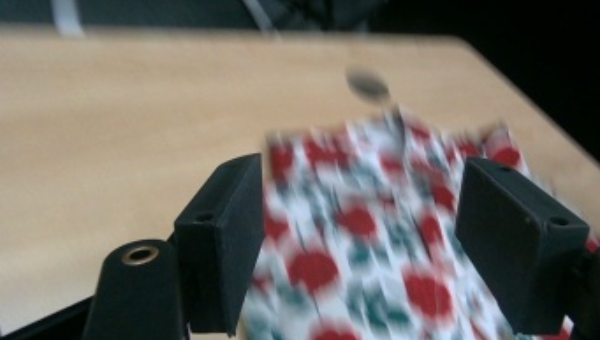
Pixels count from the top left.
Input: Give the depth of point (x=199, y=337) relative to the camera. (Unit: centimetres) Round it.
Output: 19
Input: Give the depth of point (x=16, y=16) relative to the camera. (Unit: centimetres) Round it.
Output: 132
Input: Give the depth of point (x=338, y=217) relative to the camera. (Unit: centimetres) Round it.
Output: 26
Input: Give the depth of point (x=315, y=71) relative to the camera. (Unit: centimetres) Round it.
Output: 38
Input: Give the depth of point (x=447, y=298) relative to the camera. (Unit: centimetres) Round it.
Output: 23
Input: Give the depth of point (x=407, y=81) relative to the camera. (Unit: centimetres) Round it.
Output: 42
